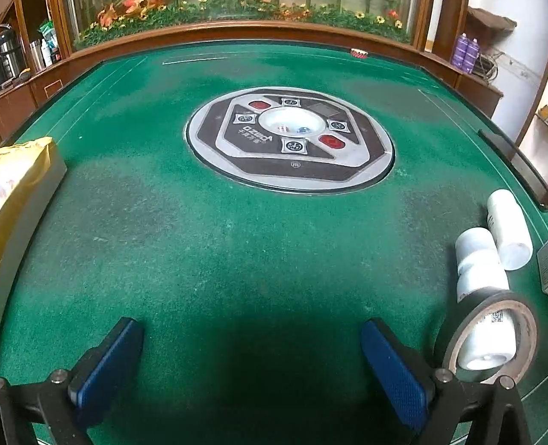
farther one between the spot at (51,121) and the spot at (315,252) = the spot at (51,121)
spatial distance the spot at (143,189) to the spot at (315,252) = 0.122 m
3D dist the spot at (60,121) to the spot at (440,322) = 0.445 m
